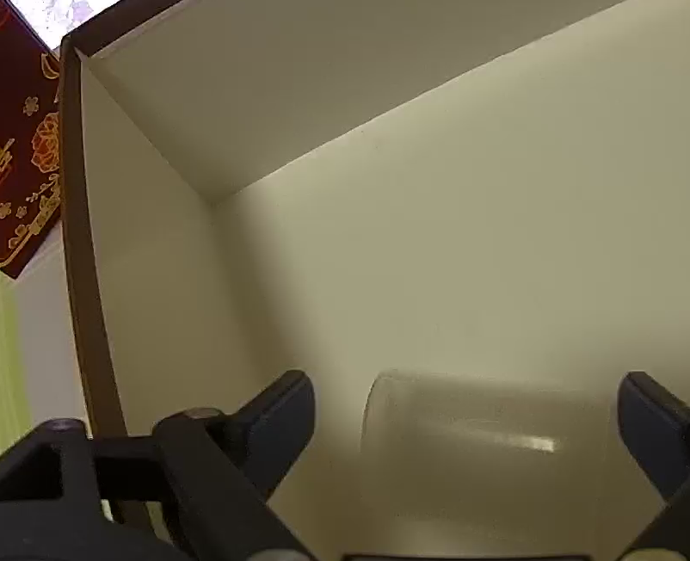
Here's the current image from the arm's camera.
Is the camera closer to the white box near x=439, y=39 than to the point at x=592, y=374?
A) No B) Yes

A)

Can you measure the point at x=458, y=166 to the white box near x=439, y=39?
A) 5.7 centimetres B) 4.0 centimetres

A)

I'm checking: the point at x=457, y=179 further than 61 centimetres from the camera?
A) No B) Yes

A)

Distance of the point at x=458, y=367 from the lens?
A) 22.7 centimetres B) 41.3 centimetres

A)

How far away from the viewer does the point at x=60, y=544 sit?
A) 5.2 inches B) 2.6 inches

B)

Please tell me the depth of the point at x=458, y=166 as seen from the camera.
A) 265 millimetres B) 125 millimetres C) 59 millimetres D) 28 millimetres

A)

